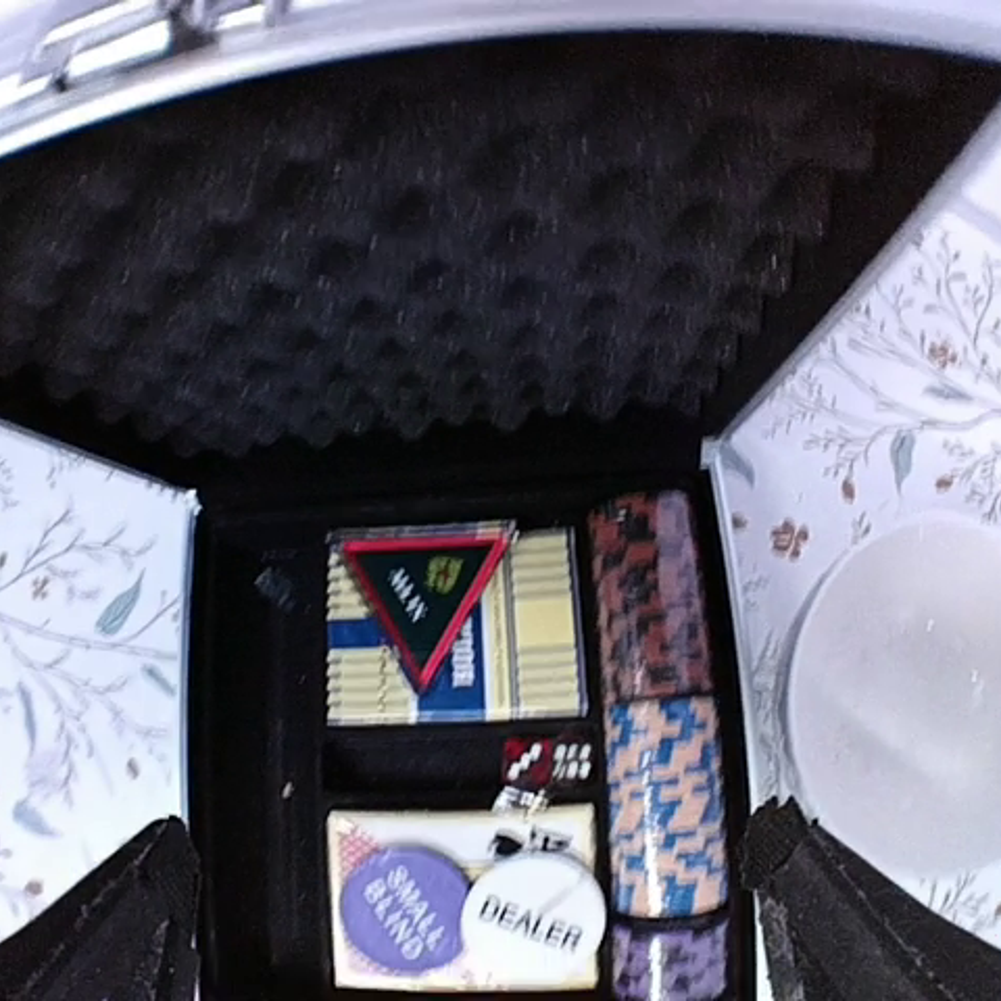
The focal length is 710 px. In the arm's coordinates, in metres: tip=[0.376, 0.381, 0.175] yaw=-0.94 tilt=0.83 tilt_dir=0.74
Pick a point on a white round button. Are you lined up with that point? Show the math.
White round button: at (532, 916)
Spot straight below the gripper: (520, 807)
Offset right in the picture ≈ 0.003 m
Offset up in the picture ≈ -0.037 m
Picture right, in the arm's axes = (cos(yaw), sin(yaw)) = (cos(-0.94), sin(-0.94)) = (0.590, -0.808)
Picture up, in the arm's axes = (-sin(yaw), cos(yaw)) = (0.808, 0.590)
Move = offset right × picture right + offset up × picture up = 0.003 × (0.590, -0.808) + (-0.037) × (0.808, 0.590) = (-0.028, -0.024) m
Target = tip + move = (0.376, 0.381) + (-0.028, -0.024) = (0.348, 0.357) m
Length of the move = √((-0.028)² + (-0.024)²) = 0.037 m
Lined up (within 0.02 m)? 0.037 ≥ 0.02, so no
